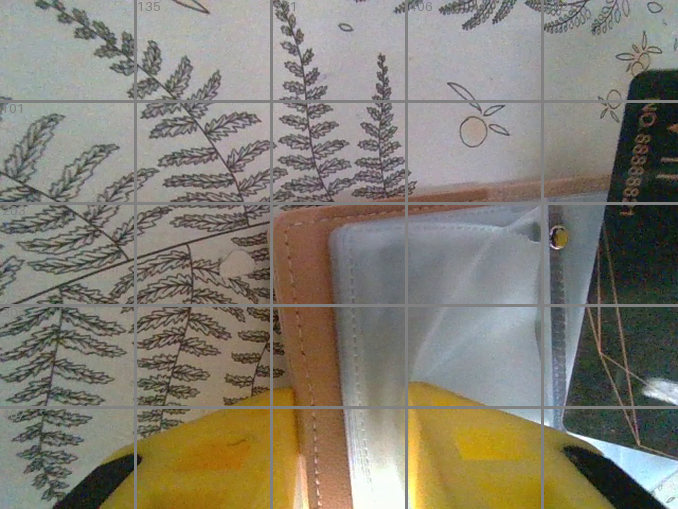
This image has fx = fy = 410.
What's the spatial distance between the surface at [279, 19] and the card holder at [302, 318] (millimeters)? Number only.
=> 63
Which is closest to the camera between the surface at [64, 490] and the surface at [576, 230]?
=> surface at [64, 490]
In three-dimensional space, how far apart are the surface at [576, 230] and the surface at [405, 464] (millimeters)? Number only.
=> 79
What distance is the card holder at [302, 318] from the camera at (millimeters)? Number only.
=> 90
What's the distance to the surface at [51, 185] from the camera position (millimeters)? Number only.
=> 75
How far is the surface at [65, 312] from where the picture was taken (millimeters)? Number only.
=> 79
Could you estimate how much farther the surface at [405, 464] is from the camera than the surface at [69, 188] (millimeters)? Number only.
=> 22
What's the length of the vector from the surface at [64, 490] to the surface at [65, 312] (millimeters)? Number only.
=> 37
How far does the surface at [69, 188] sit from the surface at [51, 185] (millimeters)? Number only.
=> 3
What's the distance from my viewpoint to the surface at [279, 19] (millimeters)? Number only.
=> 86
